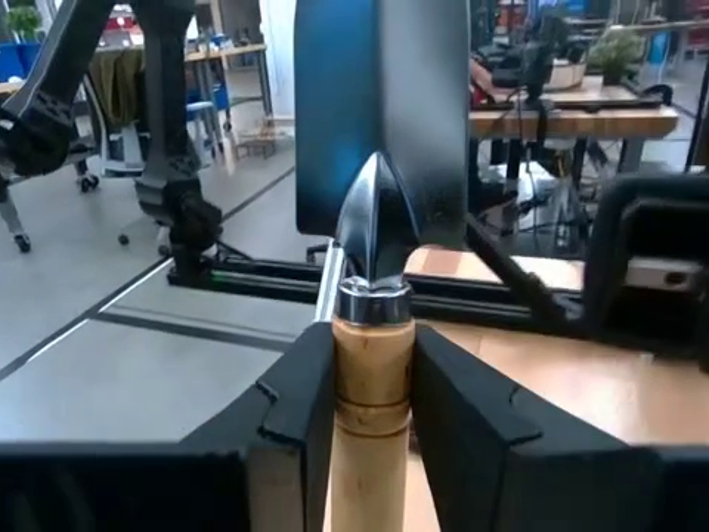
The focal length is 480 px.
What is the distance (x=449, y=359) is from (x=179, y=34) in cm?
58.6

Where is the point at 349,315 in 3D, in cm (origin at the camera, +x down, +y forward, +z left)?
(1.0, 9.5, 0.1)

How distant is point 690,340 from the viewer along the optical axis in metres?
0.171

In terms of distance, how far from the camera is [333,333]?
0.097 metres

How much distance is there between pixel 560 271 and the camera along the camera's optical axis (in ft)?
2.023

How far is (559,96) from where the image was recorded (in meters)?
1.700

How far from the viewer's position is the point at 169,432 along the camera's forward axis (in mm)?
1489

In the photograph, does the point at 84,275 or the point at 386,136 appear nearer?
the point at 386,136

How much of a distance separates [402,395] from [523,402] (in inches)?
1.31

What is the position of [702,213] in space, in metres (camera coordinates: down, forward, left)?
(-0.017, 0.162, -0.114)

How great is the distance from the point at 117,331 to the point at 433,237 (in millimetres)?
2185

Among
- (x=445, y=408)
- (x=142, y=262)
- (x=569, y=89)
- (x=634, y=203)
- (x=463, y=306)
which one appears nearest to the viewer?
(x=445, y=408)

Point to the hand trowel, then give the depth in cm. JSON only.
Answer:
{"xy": [377, 222], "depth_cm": 9.3}

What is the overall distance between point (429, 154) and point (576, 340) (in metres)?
0.469

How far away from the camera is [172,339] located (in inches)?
76.33

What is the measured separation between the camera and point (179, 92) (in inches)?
22.47

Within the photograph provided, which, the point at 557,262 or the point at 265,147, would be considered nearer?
the point at 557,262

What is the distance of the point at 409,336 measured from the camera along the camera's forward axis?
9.6cm
